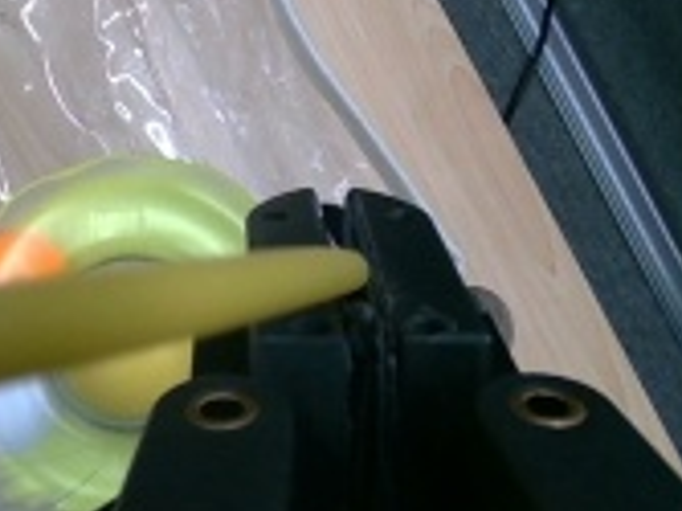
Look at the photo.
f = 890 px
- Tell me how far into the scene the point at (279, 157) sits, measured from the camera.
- 484mm.
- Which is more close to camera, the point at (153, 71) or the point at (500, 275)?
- The point at (153, 71).
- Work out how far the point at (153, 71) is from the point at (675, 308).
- 1144mm.
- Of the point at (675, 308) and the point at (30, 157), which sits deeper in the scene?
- The point at (675, 308).
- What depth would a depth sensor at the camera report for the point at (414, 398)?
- 81mm.
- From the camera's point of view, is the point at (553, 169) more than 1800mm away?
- No.
